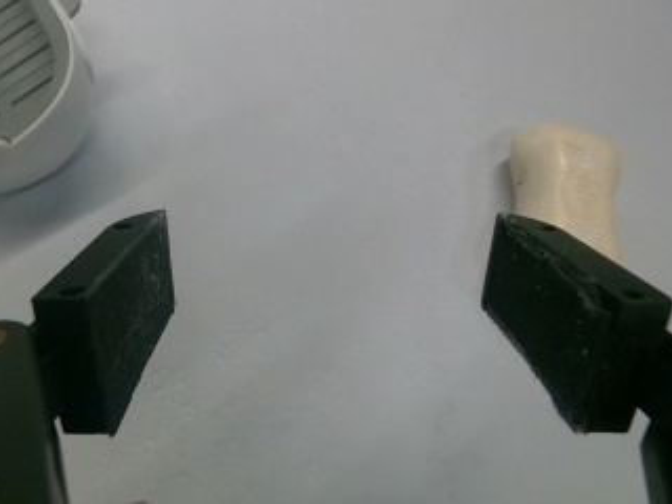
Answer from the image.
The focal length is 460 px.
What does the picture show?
A robot gripper's two black jaws are over a pale surface, with a cream, waisted object on the right and part of a white slotted item at the top left.
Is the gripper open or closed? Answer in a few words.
Open, jaws apart
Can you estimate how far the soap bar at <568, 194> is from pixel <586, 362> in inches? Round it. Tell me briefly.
About 6 in.
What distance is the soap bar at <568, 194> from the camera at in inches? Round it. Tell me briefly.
8 in.
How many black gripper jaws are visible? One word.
Two
